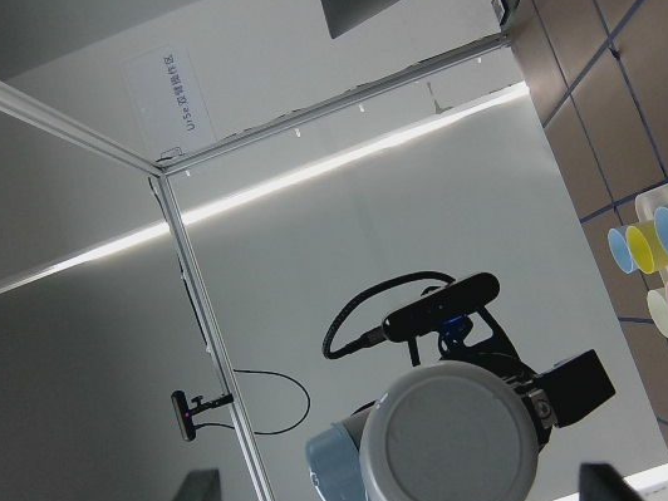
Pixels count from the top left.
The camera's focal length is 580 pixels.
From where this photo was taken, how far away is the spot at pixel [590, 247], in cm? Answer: 134.6 centimeters.
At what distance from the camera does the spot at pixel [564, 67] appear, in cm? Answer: 111.2 centimeters.
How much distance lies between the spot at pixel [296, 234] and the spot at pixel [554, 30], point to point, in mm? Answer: 1566 millimeters.
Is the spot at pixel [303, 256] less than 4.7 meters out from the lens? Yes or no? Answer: Yes.
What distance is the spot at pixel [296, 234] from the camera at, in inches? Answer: 99.0 inches.
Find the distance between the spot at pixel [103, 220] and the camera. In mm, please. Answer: 2597 millimeters.
